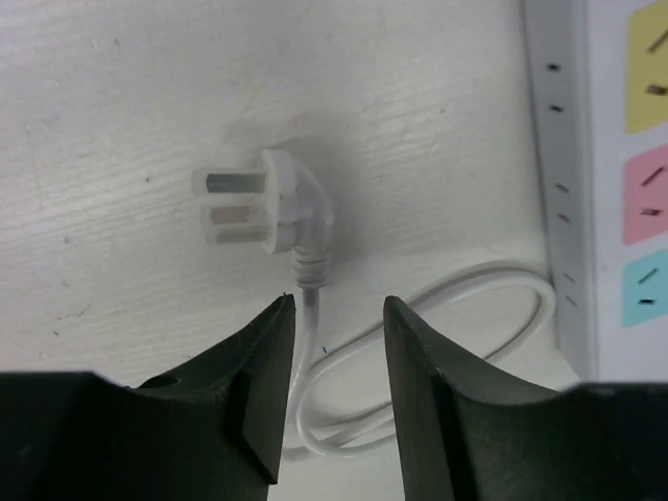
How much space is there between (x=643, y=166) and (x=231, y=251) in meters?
0.143

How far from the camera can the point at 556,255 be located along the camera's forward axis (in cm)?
17.0

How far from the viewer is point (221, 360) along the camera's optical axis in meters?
0.088

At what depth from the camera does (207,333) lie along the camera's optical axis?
17.7 centimetres

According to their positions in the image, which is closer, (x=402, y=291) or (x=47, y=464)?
(x=47, y=464)

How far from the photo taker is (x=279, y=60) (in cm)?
12.6

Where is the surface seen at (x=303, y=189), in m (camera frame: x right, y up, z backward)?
(-0.013, 0.022, -0.133)

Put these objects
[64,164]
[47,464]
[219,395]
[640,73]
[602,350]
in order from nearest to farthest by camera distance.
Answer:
1. [47,464]
2. [219,395]
3. [640,73]
4. [64,164]
5. [602,350]

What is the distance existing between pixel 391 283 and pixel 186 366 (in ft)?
0.347

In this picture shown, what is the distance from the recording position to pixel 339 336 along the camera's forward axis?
0.187 m

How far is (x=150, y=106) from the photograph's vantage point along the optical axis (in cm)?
12.8

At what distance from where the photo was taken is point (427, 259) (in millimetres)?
171

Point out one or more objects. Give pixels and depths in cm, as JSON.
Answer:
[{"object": "bench", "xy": [157, 104], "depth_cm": 12.8}, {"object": "power strip", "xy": [595, 157], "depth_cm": 12.5}]

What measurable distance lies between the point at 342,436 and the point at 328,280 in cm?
10.6

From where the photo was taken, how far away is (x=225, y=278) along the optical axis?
0.538ft

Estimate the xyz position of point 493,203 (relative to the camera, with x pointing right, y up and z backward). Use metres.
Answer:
(0.059, 0.021, -0.161)

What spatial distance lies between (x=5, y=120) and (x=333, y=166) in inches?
4.07

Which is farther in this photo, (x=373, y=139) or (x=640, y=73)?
(x=373, y=139)
